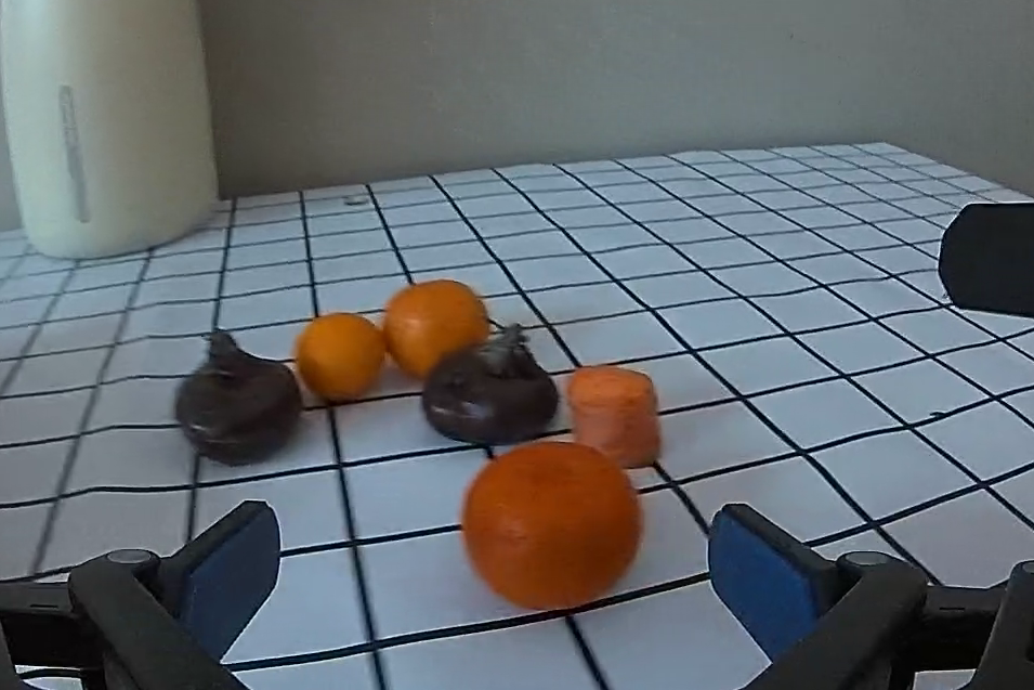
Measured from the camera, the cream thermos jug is 0.411 meters away.
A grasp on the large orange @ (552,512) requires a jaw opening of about 0.042 meters.
